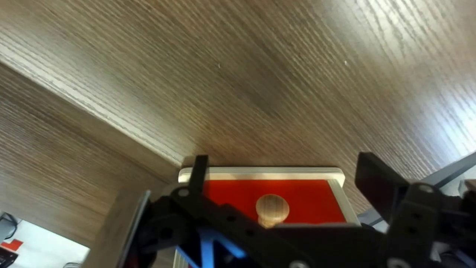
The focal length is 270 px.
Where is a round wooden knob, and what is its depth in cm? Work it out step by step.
Location: (272, 204)
Edge pixels: (257, 213), (289, 207)
Apparent span = sqrt((289 - 257)^2 + (213 - 207)^2) = 33 px
True span ≈ 2.4 cm
Distance = focal length * true span / apparent span = 270 * 2.4 / 33 = 19.6 cm
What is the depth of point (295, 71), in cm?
20.0
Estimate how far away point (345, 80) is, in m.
0.205
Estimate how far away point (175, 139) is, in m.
0.232
